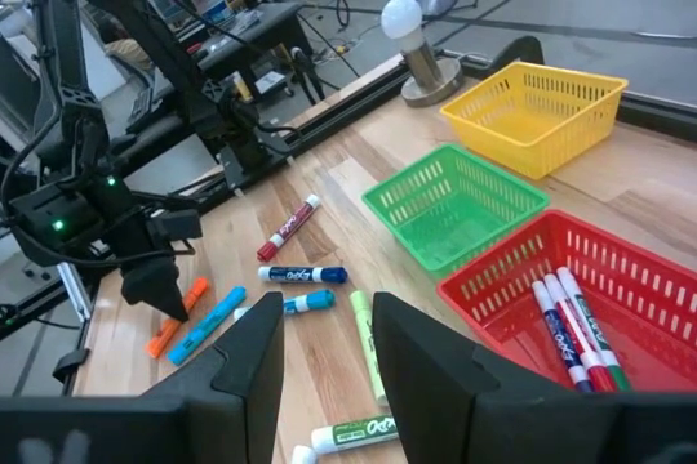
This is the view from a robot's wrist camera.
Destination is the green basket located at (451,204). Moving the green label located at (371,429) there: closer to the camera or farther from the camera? Farther.
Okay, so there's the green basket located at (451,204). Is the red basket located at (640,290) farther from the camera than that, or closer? Closer.
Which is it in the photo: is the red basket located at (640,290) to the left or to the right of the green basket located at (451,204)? Right.
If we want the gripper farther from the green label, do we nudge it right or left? Left.
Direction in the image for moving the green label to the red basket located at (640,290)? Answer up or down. Up.
